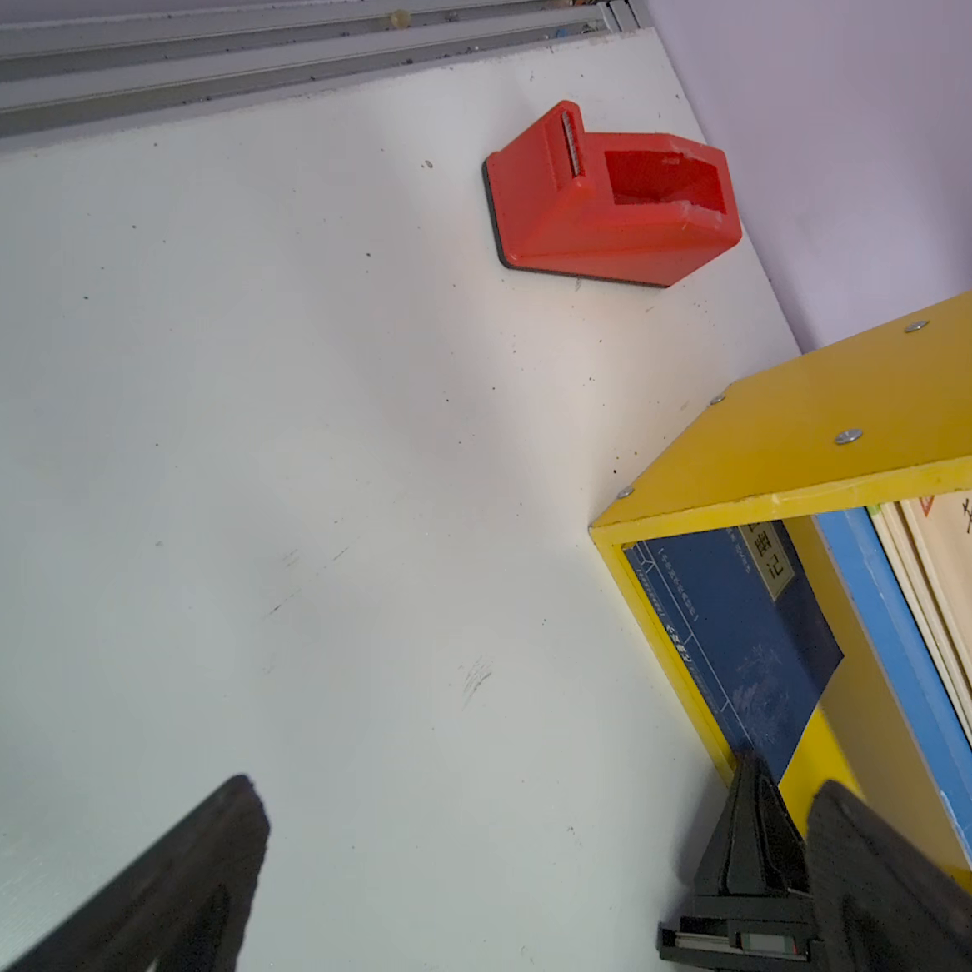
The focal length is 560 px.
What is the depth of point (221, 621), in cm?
21.4
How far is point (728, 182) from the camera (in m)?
0.353
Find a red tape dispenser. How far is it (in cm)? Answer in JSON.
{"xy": [617, 206], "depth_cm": 30.0}
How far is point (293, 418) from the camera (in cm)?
24.2
